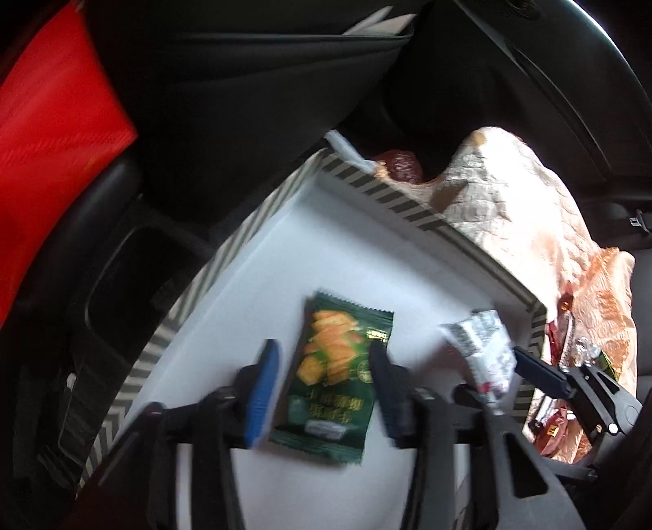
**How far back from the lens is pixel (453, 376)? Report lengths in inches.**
about 5.8 inches

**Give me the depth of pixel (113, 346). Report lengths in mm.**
about 110 millimeters

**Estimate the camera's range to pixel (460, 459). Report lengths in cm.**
about 12.5 centimeters

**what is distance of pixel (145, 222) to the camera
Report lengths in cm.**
about 13.5 centimeters

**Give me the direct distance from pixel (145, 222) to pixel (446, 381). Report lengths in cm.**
about 23.1 centimeters

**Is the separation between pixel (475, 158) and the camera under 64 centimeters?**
yes

